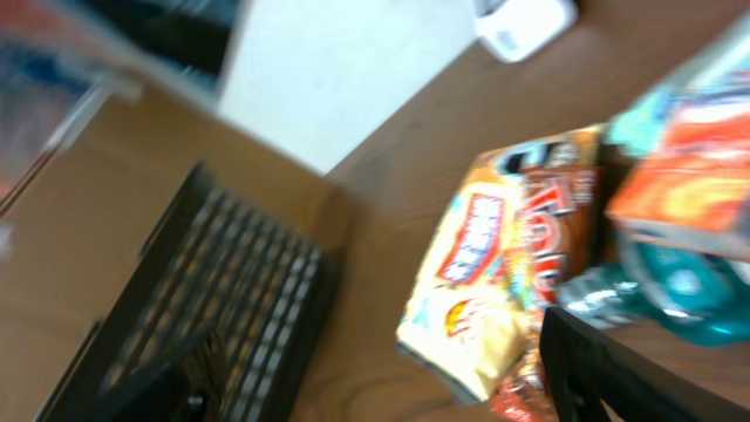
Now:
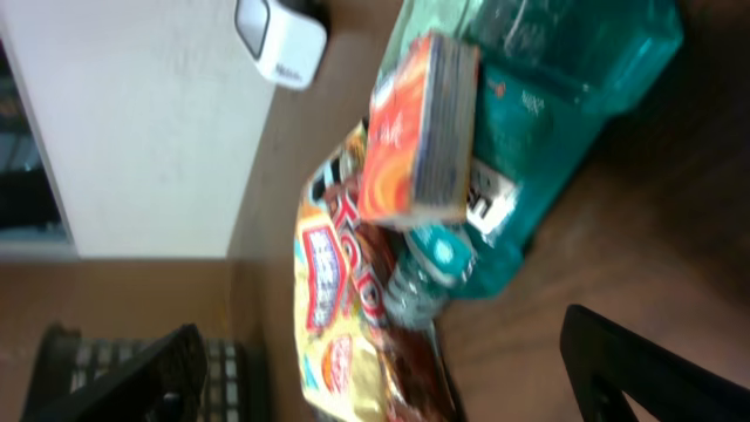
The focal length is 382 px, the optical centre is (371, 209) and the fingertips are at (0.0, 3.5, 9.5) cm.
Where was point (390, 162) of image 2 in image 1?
[715, 180]
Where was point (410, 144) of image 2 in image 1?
out of view
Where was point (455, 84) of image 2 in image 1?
out of view
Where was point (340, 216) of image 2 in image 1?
[541, 198]
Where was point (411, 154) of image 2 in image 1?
out of view
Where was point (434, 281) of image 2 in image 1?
[645, 302]
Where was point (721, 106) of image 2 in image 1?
out of view
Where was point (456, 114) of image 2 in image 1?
out of view
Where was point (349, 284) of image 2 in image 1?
[507, 260]
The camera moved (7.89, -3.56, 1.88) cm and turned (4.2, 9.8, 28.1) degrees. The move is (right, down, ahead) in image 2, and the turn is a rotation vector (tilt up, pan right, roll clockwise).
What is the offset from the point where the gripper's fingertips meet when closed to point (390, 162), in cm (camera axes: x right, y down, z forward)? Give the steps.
In image 1: (715, 180)
Lens distortion: small
Corrected for the turn = (715, 180) rotated by (-4.2, -9.8, -28.1) degrees = (571, 85)
Disparity in x = 571 − 390 = 181 px
Pixels from centre = 571 − 371 = 200 px
Depth = (focal length × move right − pixels from centre × move ahead) ÷ disparity = (382 × 7.89 − 200 × 1.88) ÷ 181 = (3013.98 − 376) ÷ 181 = 2637.98 ÷ 181 = 14.6 cm
Right of the camera = (x − centre x) × depth ÷ focal length = (390 − 371) × 14.6 ÷ 382 = 0.7 cm
Down from the camera = (y − centre y) × depth ÷ focal length = (162 − 209) × 14.6 ÷ 382 = -1.8 cm
From the fingertips = (right, down, depth) − fingertips = (0.7, -1.8, 14.6) − (0.0, 3.5, 9.5) = (0.7, -5.3, 5.1) cm
Would the fingertips close on that exact spot? no
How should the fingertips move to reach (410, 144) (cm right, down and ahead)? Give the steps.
In image 1: out of view, so can't triangulate
Estimated depth ≈ 13.8 cm
Right of the camera = (x − centre x) × depth ÷ focal length = (410 − 371) × 13.8 ÷ 382 = 1.4 cm
Down from the camera = (y − centre y) × depth ÷ focal length = (144 − 209) × 13.8 ÷ 382 = -2.3 cm
From the fingertips = (right, down, depth) − fingertips = (1.4, -2.3, 13.8) − (0.0, 3.5, 9.5) = (1.4, -5.8, 4.3) cm
Would the fingertips close on that exact spot? no
